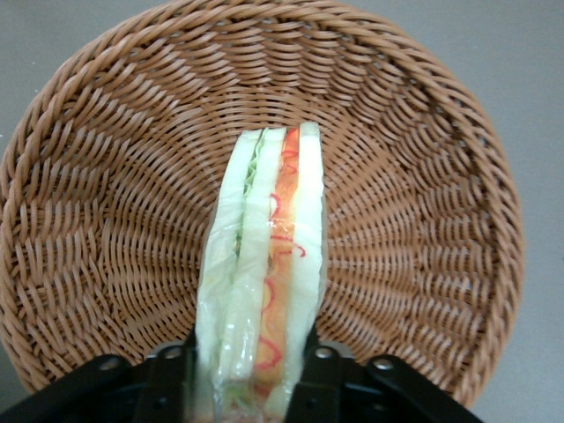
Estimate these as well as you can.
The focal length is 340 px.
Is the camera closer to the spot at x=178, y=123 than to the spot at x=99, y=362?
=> No.
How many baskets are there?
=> There is one basket.
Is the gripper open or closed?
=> The gripper is partly open, with its jaws on either side of a wrapped sandwich.
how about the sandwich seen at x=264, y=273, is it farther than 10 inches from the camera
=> No.
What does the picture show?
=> A black gripper holds a plastic-wrapped sandwich over a round brown wicker basket on a grey surface.
